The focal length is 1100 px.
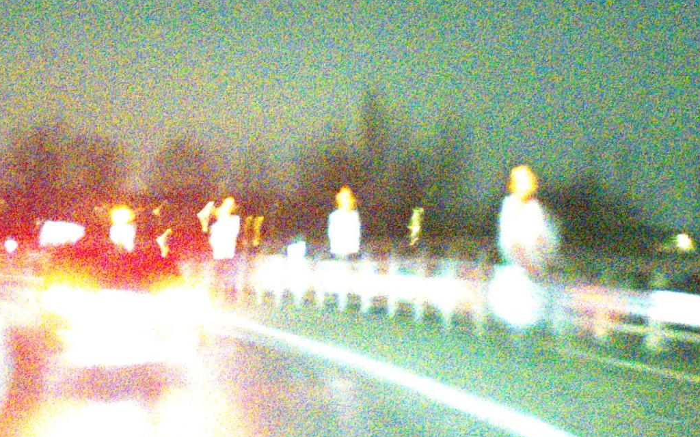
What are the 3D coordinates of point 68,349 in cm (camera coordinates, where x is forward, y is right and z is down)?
(1028, -265, 118)

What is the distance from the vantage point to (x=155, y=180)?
129ft

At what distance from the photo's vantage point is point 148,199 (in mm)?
39441

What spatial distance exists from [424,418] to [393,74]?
16.0 m

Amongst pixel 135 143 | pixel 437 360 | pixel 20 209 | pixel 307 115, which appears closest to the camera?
pixel 437 360

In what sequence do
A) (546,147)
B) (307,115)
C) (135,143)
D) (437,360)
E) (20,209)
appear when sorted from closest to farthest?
(437,360), (546,147), (307,115), (135,143), (20,209)

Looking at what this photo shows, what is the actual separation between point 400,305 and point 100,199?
27.3m

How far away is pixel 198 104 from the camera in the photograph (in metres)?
32.4

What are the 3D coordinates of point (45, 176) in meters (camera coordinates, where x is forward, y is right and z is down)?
(45.98, -12.80, -1.69)

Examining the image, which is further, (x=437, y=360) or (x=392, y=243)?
(x=392, y=243)

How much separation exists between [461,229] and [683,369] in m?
5.29

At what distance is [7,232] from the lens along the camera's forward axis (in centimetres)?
4554

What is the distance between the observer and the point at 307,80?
2508 cm

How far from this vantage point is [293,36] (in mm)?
25156

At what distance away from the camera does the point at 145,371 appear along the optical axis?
1050 centimetres

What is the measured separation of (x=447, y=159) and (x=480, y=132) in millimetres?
667

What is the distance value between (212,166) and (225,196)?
928 millimetres

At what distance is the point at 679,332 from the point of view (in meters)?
13.0

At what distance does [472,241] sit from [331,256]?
25.5 feet

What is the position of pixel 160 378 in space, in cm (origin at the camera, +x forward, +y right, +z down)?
(1054, -182, 147)

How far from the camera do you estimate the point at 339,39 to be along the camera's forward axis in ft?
82.4

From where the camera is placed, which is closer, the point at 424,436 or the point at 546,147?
the point at 424,436

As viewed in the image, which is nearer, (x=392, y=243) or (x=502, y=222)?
(x=502, y=222)
